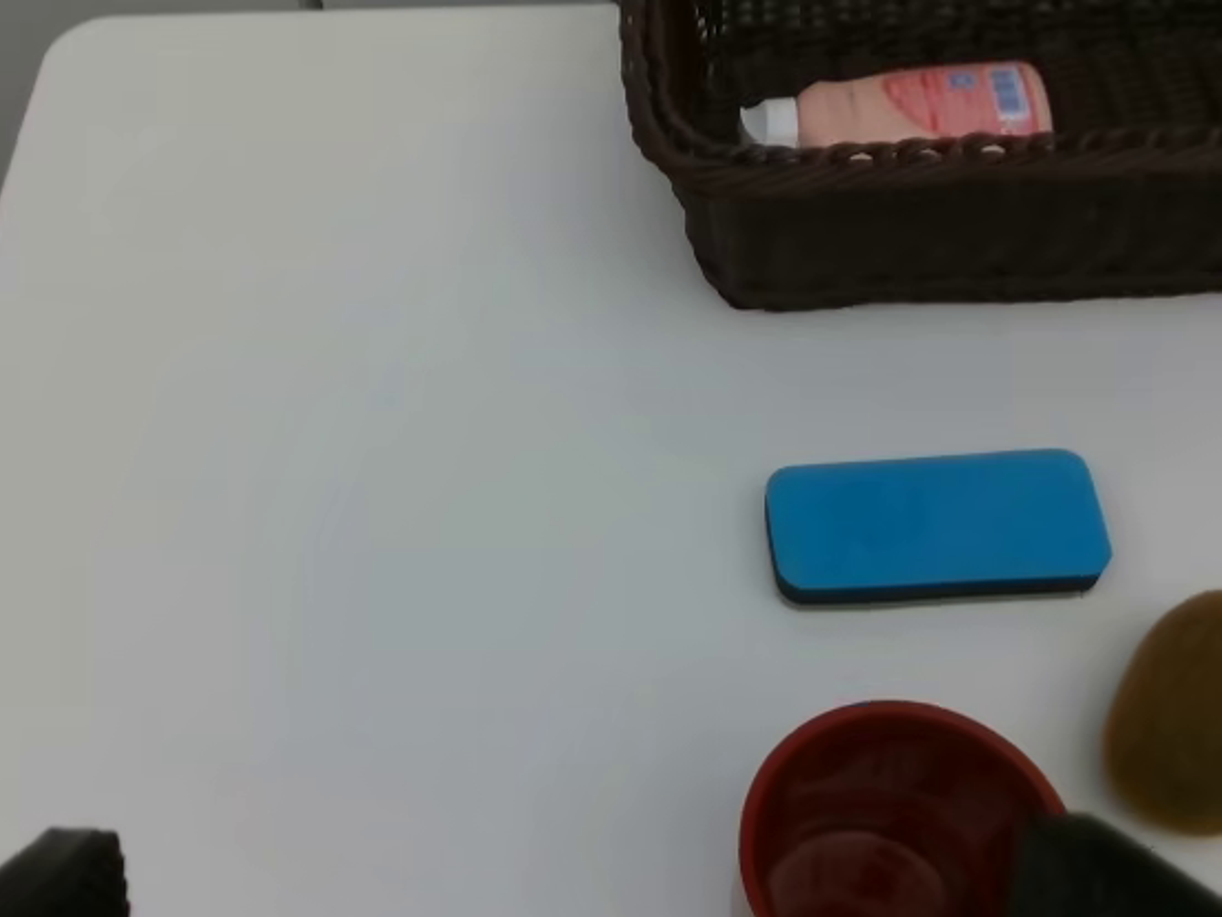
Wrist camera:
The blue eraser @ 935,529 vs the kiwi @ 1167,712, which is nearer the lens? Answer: Pretty sure it's the kiwi.
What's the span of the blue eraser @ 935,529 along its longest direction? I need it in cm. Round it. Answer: My estimate is 11 cm.
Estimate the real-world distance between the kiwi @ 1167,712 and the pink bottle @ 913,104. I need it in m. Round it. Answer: I'd say 0.25 m.
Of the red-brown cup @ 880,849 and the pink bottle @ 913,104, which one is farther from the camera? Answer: Probably the pink bottle.
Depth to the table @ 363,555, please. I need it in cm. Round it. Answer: It's roughly 49 cm from the lens.
